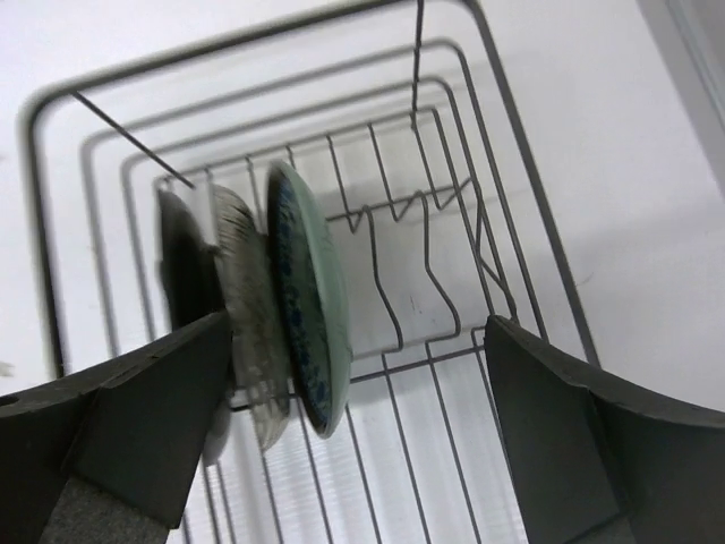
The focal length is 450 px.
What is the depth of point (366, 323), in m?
0.32
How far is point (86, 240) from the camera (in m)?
0.34
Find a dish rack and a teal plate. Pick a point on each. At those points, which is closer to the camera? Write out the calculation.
Dish rack: at (383, 99), depth: about 33.9 cm
Teal plate: at (310, 289), depth: about 19.3 cm
Compare the depths: 19.3 < 33.9
Closer: teal plate
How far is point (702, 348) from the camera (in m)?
0.30
